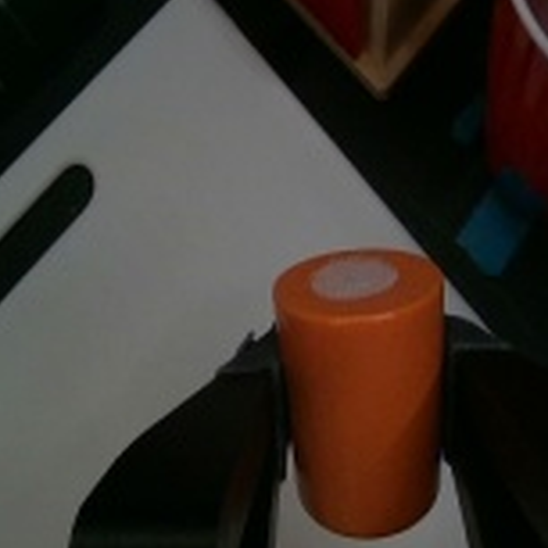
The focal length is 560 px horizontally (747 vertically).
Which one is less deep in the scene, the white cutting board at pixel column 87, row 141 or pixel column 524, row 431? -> pixel column 524, row 431
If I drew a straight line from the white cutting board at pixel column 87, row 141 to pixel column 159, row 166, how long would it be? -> 1.6 inches
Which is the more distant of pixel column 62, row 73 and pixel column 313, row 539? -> pixel column 62, row 73
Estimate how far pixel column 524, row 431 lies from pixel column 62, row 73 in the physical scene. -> 11.9 inches
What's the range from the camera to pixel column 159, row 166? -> 11.6 inches
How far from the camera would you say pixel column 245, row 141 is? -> 11.5 inches
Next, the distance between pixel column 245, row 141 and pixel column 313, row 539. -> 5.8 inches
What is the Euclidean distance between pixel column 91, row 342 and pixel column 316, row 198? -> 4.7 inches
